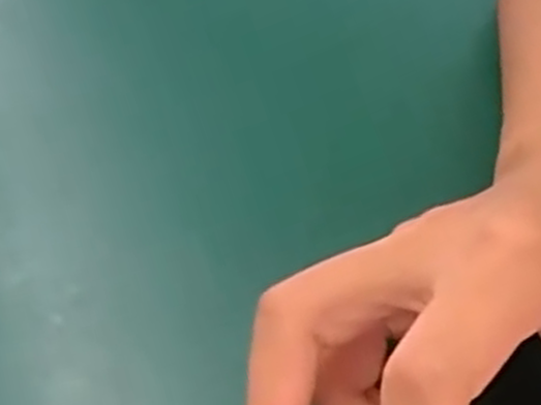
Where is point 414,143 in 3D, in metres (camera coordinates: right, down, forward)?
(0.171, -0.072, 0.949)

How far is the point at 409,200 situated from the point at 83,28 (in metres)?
0.58

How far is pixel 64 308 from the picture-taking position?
0.27 meters

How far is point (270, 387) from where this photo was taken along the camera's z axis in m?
0.20

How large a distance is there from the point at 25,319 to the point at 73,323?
1.6cm

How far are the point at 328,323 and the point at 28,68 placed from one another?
0.30m

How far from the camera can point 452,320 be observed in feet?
0.60

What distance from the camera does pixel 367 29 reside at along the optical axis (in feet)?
2.93

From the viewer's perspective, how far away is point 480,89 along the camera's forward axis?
3.275 feet

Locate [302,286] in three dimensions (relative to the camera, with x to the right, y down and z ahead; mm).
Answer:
(8, 21, 208)

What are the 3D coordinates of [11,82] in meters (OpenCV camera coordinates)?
(-0.142, -0.067, 0.440)

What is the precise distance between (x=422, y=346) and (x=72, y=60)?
1.118 ft

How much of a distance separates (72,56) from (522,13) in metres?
0.25

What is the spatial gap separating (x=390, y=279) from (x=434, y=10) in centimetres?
79.0

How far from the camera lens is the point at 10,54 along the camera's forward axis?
0.43 metres

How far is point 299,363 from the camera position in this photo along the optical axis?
200mm

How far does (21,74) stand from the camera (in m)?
0.44

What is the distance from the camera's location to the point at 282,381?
20.0 centimetres
